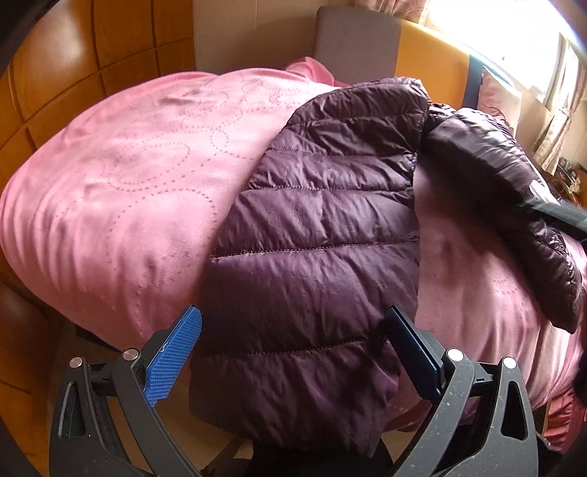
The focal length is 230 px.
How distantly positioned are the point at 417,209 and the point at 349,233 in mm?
96

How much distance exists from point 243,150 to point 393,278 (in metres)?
0.213

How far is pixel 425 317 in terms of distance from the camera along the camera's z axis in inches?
5.51

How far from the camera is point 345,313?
11.9 centimetres

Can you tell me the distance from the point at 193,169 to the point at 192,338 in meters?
0.184

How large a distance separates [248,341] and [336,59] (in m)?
1.257

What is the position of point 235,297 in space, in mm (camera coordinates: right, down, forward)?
(-33, 29, 126)

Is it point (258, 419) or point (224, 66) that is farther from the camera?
point (224, 66)

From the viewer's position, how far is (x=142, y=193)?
195mm

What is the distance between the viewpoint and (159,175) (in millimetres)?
215

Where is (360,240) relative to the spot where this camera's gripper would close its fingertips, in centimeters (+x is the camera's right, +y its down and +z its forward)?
(4.5, -4.0, 1.7)

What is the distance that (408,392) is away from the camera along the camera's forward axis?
0.120 m

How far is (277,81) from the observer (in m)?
0.430

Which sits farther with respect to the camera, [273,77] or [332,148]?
[273,77]

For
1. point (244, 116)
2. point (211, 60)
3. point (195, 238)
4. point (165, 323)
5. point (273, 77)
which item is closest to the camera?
point (165, 323)

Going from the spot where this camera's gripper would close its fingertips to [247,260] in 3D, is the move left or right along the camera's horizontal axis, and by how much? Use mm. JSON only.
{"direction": "left", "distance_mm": 28}

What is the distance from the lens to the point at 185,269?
0.149 m

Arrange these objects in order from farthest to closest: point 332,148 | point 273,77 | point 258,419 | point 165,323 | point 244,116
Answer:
point 273,77 > point 244,116 > point 332,148 > point 165,323 > point 258,419

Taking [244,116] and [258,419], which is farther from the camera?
[244,116]

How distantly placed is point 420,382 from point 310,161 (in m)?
0.189

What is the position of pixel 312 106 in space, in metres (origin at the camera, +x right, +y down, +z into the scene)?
(0.023, -0.178, 0.249)

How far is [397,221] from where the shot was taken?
0.160 metres

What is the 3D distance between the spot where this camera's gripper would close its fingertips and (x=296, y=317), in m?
0.012

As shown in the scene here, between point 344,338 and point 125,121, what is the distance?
52.8 cm

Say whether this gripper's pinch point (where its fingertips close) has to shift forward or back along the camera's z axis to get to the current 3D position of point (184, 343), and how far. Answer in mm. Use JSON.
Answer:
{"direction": "back", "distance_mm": 35}

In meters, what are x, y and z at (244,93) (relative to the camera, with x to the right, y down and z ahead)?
(-0.101, -0.312, 0.380)

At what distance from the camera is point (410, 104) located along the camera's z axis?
0.227 m
